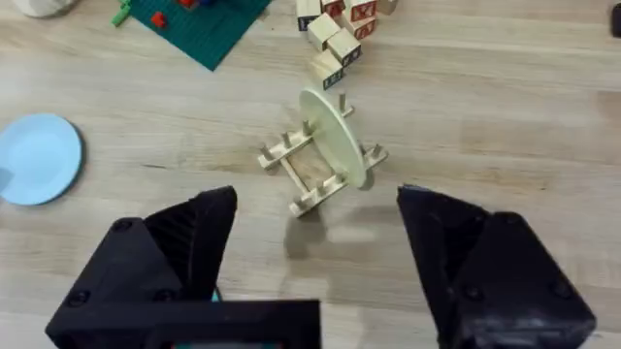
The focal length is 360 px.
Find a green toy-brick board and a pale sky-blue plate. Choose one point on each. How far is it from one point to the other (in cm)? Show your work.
Green toy-brick board: pixel (194, 23), depth ≈ 46.3 cm
Pale sky-blue plate: pixel (36, 158), depth ≈ 43.7 cm
Gap across the image ≈ 25.7 cm
Depth gap = 46.3 - 43.7 = 2.6 cm
Distance = sqrt(gap across the image^2 + depth gap^2) = sqrt(25.7^2 + 2.6^2) = 25.8 cm
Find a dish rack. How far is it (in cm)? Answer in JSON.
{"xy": [312, 179], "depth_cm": 41.9}
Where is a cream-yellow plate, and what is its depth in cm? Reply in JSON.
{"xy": [334, 136], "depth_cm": 34.7}
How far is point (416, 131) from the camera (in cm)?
42.6
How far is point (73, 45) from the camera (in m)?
0.469
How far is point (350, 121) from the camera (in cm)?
43.2
